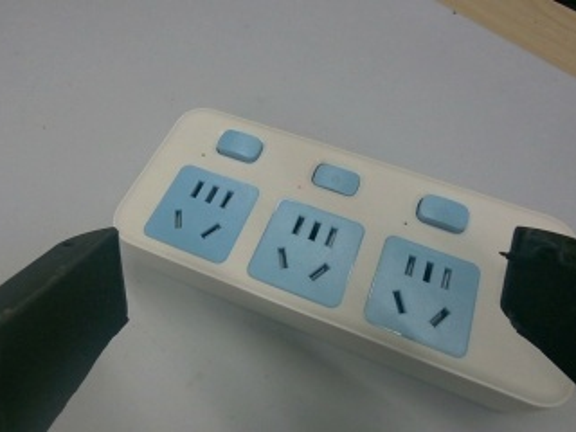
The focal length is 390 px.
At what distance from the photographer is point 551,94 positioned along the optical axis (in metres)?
0.224

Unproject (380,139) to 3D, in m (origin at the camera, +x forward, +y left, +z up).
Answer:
(0.205, -0.048, 0.040)

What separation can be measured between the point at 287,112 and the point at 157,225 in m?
0.103

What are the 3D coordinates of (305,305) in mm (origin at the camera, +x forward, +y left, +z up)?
(132, -6, -30)

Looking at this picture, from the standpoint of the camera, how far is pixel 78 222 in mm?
178

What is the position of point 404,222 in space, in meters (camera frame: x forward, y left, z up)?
(0.147, -0.043, -0.002)

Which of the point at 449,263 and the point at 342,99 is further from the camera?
the point at 342,99

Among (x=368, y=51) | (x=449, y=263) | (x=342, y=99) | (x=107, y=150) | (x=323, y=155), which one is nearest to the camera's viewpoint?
(x=449, y=263)

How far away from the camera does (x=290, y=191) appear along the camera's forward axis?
153mm

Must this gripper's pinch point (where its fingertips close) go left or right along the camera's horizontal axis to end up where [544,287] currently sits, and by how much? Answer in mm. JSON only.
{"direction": "right", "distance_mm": 45}

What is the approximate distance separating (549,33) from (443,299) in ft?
0.826

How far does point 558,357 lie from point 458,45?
0.218 metres

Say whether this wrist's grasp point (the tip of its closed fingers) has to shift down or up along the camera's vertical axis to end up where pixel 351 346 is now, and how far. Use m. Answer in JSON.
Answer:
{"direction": "down", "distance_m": 0.040}

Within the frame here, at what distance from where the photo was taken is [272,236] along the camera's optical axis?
0.470 ft

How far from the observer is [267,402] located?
0.143 meters

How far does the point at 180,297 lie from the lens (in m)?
0.162

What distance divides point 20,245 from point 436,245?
6.93 inches

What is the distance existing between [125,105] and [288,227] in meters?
0.131

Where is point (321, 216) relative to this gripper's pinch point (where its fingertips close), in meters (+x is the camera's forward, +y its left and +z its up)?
(0.035, -0.006, 0.006)

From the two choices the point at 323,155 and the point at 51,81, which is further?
the point at 51,81

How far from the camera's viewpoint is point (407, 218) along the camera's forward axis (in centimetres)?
14.8

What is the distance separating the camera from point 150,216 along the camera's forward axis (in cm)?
14.6

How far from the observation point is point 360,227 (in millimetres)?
146

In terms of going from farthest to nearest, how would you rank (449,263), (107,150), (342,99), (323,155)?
(342,99) → (107,150) → (323,155) → (449,263)

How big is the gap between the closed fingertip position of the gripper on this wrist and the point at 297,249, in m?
0.029

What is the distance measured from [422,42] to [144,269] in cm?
21.1
